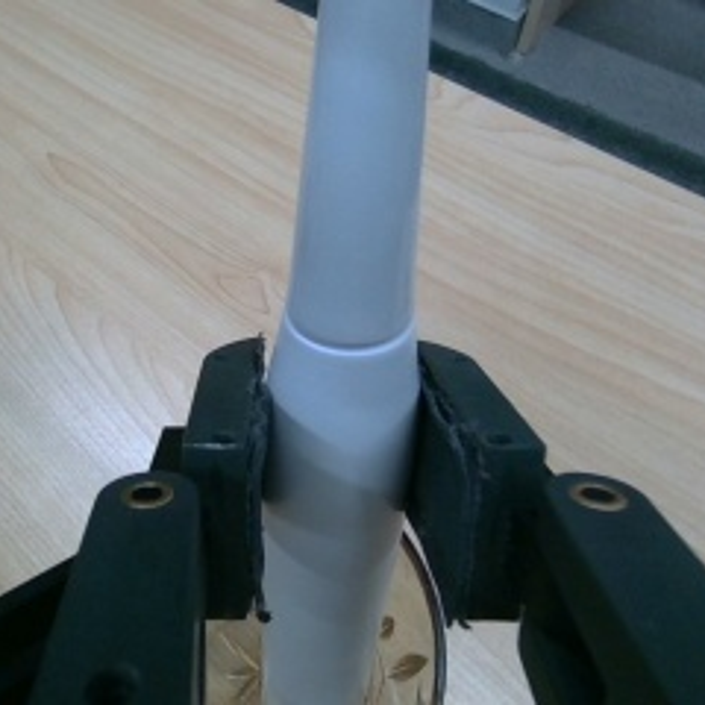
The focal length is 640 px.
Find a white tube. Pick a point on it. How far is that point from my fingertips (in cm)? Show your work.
Where the fingertips would meet: at (328, 389), depth ≈ 11.2 cm
White tube: at (342, 380), depth ≈ 8.4 cm
Forward = object depth - fingertip depth = 8.4 - 11.2 = -2.8 cm
Right of the fingertips ≈ 0.0 cm
Down from the fingertips ≈ -0.3 cm
Straight-line distance = √(forward² + right² + down²) = √((-2.8)² + 0.0² + (-0.3)²) = 2.8 cm
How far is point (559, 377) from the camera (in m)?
0.266
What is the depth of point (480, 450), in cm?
7.5
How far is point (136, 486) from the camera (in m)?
0.072
